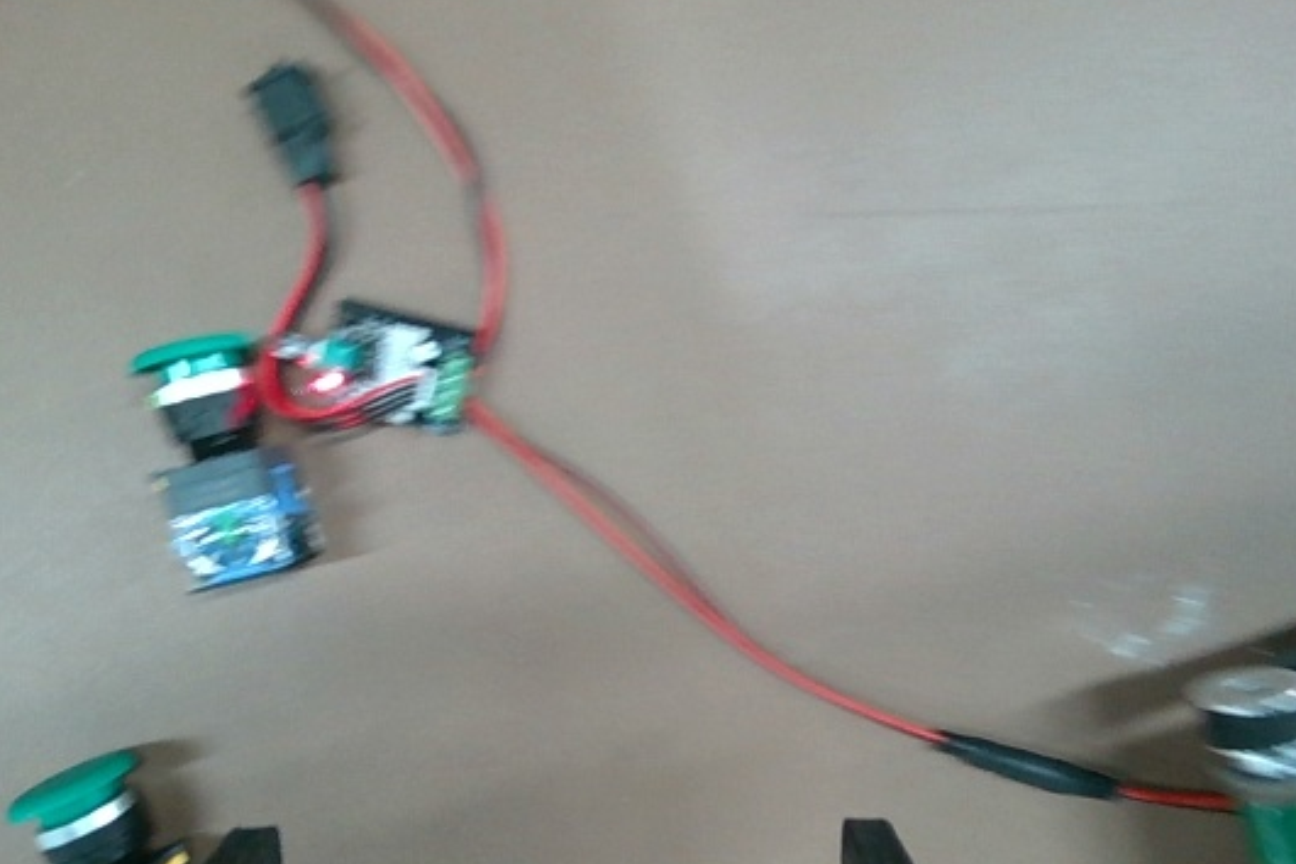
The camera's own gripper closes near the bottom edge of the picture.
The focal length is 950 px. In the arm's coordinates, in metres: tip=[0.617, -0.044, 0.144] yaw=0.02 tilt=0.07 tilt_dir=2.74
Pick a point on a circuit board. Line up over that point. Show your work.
Circuit board: at (389, 367)
Where the gripper would land: (627, 645)
Gap right in the picture ≈ -0.074 m
Gap up in the picture ≈ 0.094 m
Picture right, in the arm's axes = (cos(yaw), sin(yaw)) = (cos(0.02), sin(0.02)) = (1.000, 0.020)
Picture up, in the arm's axes = (-sin(yaw), cos(yaw)) = (-0.020, 1.000)
Move = gap right × picture right + gap up × picture up = -0.074 × (1.000, 0.020) + 0.094 × (-0.020, 1.000) = (-0.076, 0.093) m
Target = tip + move = (0.617, -0.044) + (-0.076, 0.093) = (0.541, 0.049) m
Length of the move = √((-0.076)² + 0.093²) = 0.120 m
Lined up before the move (within 0.02 m)? 0.120 ≥ 0.02, so no
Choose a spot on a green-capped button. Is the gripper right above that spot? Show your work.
Green-capped button: at (79, 806)
Where the gripper would land: (627, 645)
Gap right in the picture ≈ -0.178 m
Gap up in the picture ≈ -0.046 m
Picture right, in the arm's axes = (cos(yaw), sin(yaw)) = (cos(0.02), sin(0.02)) = (1.000, 0.020)
Picture up, in the arm's axes = (-sin(yaw), cos(yaw)) = (-0.020, 1.000)
Move = gap right × picture right + gap up × picture up = -0.178 × (1.000, 0.020) + (-0.046) × (-0.020, 1.000) = (-0.177, -0.050) m
Target = tip + move = (0.617, -0.044) + (-0.177, -0.050) = (0.440, -0.094) m
Length of the move = √((-0.177)² + (-0.050)²) = 0.184 m
Lined up (within 0.02 m)? 0.184 ≥ 0.02, so no
